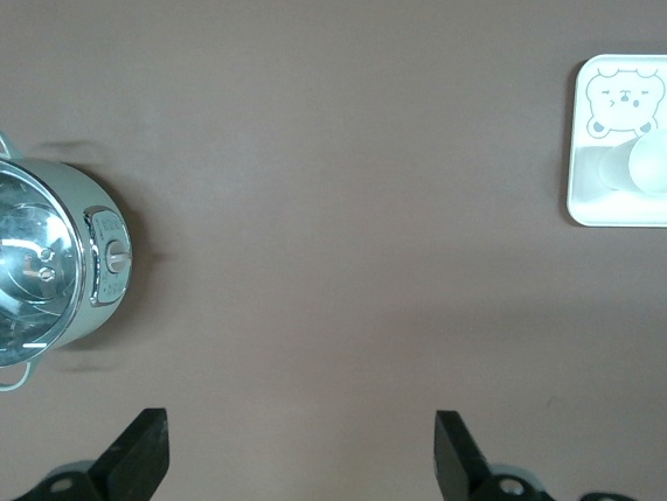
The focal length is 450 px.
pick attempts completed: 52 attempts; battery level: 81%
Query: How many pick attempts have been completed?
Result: 52 attempts
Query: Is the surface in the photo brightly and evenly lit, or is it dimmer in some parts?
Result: The light is soft and a bit uneven, with dimmer patches and soft shadows on the surface.
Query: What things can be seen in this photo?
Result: A round pot-like appliance with a clear lid and a control knob, a white tray with a bear drawing, a white cup and two black gripper fingers.
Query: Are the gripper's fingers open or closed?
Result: The gripper's fingers are wide open, with a big gap between them.
Query: What is the depth value of the tray @ x=606, y=207?
Result: 61.2 cm
